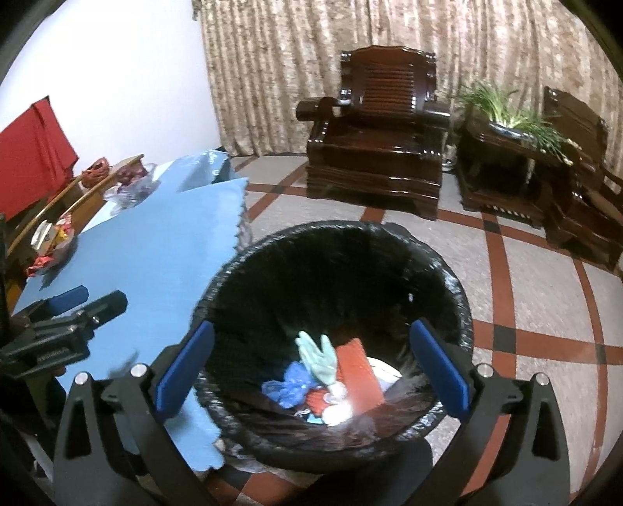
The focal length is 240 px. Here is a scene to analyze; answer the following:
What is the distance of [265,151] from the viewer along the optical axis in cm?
232.7

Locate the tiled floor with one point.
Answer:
(537, 311)

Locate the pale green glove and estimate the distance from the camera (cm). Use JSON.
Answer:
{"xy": [317, 356], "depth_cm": 40.9}

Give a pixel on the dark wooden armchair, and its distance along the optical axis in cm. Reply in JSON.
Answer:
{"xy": [383, 132], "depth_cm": 139.2}

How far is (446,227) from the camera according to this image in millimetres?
1123

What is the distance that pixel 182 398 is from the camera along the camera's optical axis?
67 millimetres

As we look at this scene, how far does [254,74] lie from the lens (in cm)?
176.0

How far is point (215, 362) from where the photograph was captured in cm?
25.3

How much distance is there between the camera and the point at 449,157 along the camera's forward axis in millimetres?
1503

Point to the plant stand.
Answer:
(509,155)

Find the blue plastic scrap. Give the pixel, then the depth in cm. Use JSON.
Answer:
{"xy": [289, 387], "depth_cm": 35.2}

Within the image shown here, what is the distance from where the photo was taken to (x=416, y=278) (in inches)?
11.95

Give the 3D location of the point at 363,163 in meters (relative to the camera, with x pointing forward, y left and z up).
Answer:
(1.196, -0.272, 0.492)

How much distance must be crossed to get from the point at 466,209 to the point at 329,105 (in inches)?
40.98

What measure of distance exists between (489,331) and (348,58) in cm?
185.1

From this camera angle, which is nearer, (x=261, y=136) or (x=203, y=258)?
(x=203, y=258)

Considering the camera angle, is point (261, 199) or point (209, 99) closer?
point (261, 199)

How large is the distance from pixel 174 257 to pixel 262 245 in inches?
8.35

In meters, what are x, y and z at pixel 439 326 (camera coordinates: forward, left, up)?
(0.263, -0.161, -0.090)

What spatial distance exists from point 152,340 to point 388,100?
5.883 feet

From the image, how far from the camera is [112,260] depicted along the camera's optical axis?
458 mm

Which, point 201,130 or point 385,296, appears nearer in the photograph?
point 385,296
